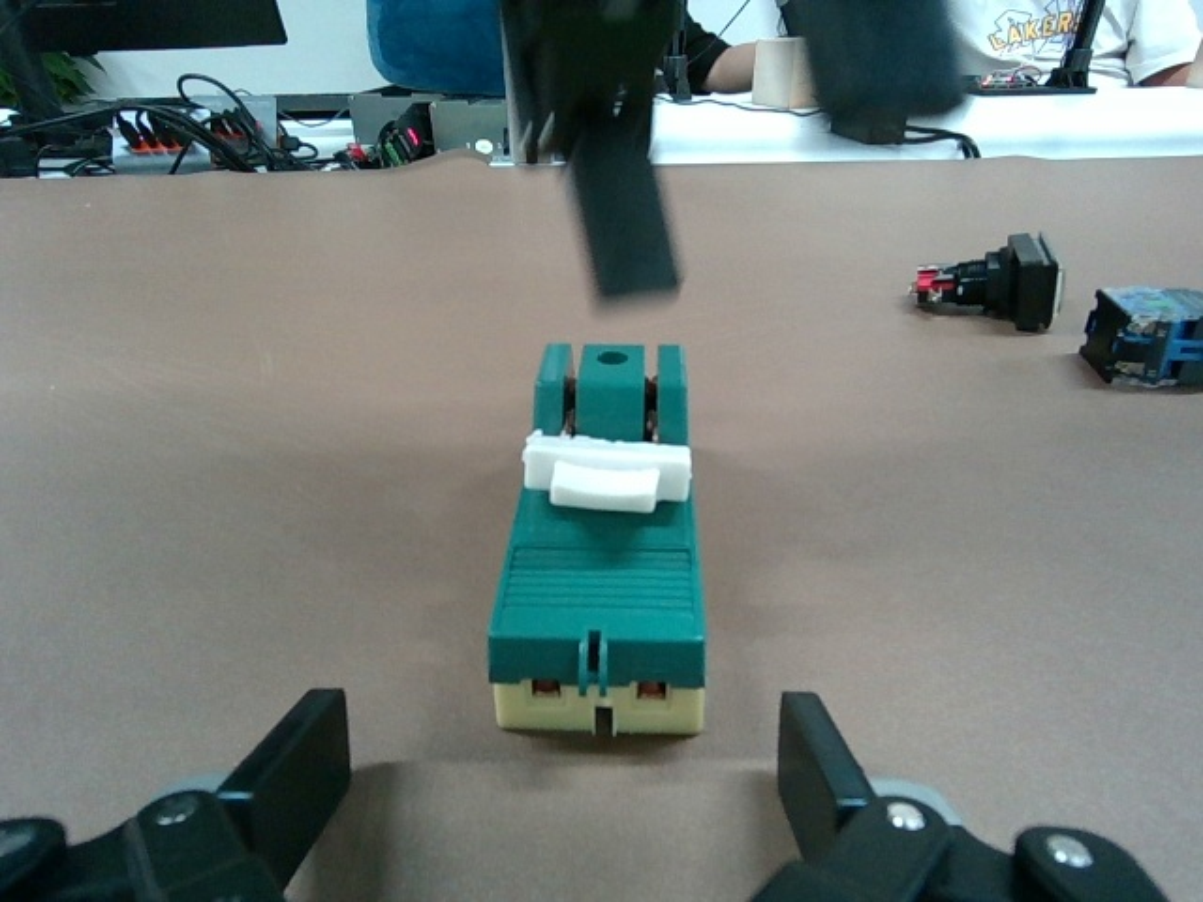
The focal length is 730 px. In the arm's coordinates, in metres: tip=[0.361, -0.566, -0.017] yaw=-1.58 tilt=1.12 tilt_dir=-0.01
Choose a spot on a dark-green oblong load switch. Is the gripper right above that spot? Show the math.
Dark-green oblong load switch: at (598, 574)
Going straight down, the gripper lands at: (561, 734)
Gap right in the image ≈ 0.009 m
Gap up in the image ≈ 0.012 m
Image right, in the arm's axes = (cos(yaw), sin(yaw)) = (cos(-1.58), sin(-1.58)) = (-0.009, -1.000)
Image up, in the arm's axes = (-sin(yaw), cos(yaw)) = (1.000, -0.009)
Move = gap right · image right + gap up · image up = 0.009 · (-0.009, -1.000) + 0.012 · (1.000, -0.009) = (0.012, -0.009) m
Target = tip + move = (0.361, -0.566) + (0.012, -0.009) = (0.373, -0.575) m
Distance to move = √(0.012² + (-0.009)²) = 0.015 m
Lined up (within 0.02 m)? 0.015 < 0.02, so yes
